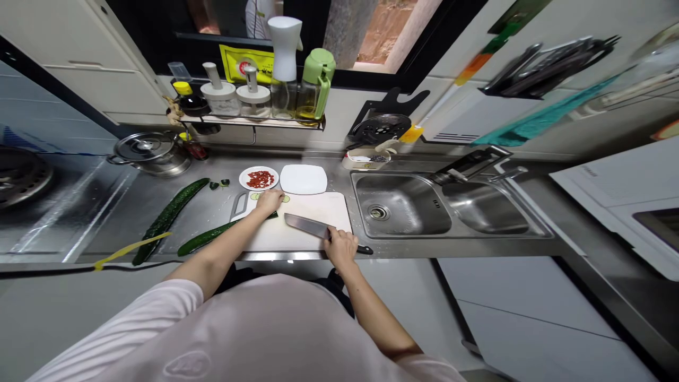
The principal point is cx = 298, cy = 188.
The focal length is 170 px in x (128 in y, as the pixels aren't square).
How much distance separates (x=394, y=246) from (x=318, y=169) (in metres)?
0.432

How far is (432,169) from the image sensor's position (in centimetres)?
84.8

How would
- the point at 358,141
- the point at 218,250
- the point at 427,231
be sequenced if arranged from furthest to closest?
the point at 427,231 > the point at 358,141 > the point at 218,250

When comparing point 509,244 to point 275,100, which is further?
point 509,244

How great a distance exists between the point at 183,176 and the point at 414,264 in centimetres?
171.7

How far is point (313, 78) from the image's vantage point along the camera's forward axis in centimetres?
34.8

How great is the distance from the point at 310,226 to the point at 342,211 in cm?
14.2

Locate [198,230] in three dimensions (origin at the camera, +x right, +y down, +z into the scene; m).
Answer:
(-0.315, 0.178, 0.532)

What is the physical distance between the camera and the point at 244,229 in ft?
1.324

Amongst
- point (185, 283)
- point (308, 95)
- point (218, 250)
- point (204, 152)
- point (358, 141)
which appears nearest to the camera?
point (185, 283)

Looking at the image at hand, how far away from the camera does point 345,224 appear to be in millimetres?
564

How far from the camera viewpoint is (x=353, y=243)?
1.462ft

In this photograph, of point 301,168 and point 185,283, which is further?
point 301,168

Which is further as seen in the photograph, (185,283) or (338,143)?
(338,143)

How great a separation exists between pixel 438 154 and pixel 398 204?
0.356m

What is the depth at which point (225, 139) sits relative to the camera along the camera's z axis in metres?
0.691

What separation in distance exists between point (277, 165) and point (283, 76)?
427 millimetres

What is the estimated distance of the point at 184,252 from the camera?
465mm

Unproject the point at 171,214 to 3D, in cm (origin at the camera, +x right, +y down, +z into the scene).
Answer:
(-39.5, 10.9, 52.5)

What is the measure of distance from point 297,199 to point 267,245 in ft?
0.724

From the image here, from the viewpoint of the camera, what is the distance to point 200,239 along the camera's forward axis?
477 mm

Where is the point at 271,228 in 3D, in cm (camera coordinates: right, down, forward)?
(-8.6, 17.0, 53.3)

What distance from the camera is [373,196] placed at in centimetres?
87.3
